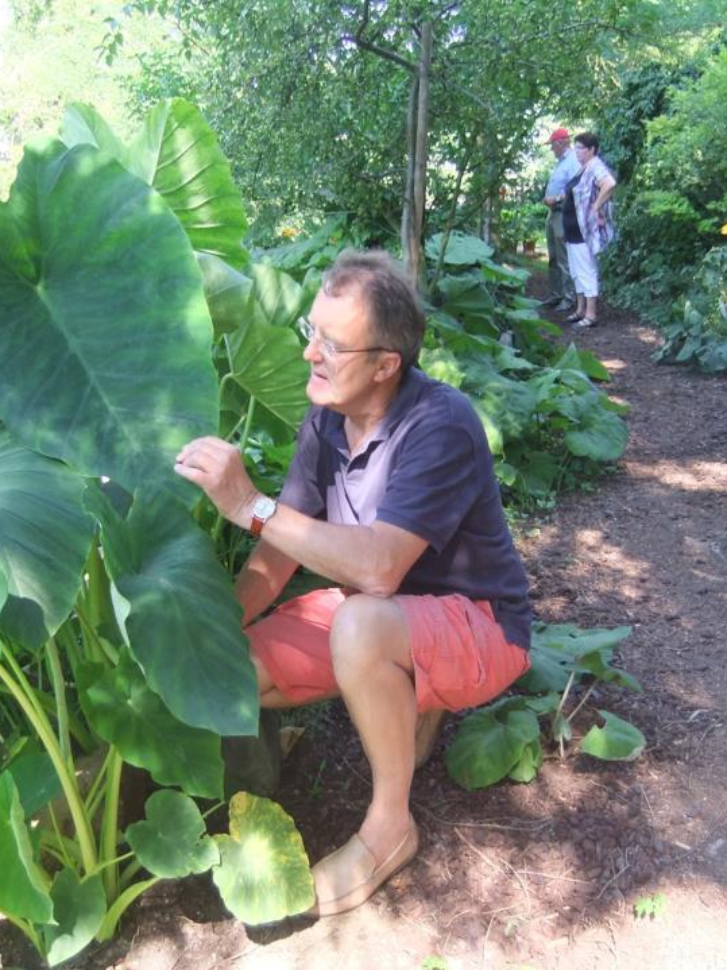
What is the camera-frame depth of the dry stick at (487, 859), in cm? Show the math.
Edge pixels: (454, 827), (530, 892)
Real size across the view ≈ 18.2 cm
Size in pixels = sqrt((530 - 454)^2 + (892 - 827)^2) = 100 px
Focal length ≈ 1020 px
Depth = focal length * real size / size in pixels = 1020 * 18.2 / 100 = 185.6 cm
